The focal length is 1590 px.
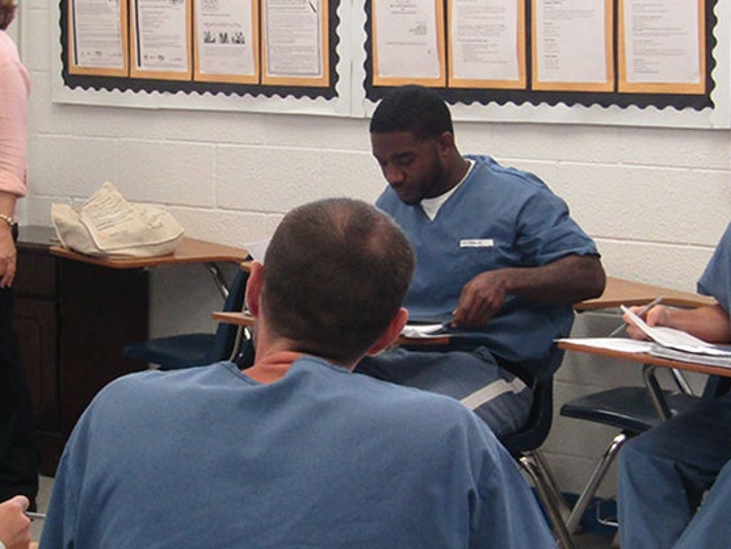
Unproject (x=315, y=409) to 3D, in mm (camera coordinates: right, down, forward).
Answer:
(-48, 127, 1520)

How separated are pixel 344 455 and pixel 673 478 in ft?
6.78

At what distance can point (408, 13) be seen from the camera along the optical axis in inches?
183

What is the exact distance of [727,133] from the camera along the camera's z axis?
423 cm

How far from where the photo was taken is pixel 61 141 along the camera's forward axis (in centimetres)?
540

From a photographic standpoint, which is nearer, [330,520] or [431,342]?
[330,520]

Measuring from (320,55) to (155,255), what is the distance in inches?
31.1

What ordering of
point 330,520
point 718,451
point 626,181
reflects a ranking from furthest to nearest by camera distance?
point 626,181, point 718,451, point 330,520

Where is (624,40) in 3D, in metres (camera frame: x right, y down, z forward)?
(0.71, -0.64, 4.34)

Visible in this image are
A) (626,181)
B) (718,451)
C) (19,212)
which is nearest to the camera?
(718,451)

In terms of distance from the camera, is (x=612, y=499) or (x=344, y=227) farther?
(x=612, y=499)

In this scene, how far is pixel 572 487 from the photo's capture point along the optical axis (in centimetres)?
462

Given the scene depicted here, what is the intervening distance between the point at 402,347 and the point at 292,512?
215 cm

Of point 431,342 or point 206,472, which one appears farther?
point 431,342

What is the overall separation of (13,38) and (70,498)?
4.02m

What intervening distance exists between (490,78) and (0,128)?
1391 mm

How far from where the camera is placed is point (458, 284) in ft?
12.1

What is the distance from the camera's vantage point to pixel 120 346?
5.05 metres

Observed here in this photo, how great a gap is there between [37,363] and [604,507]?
1.82 m

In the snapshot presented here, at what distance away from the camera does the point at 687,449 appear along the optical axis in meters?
3.45

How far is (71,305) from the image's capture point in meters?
4.98

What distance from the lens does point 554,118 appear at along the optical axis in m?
4.47

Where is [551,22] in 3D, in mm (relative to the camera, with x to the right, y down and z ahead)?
(522, -704, 4436)
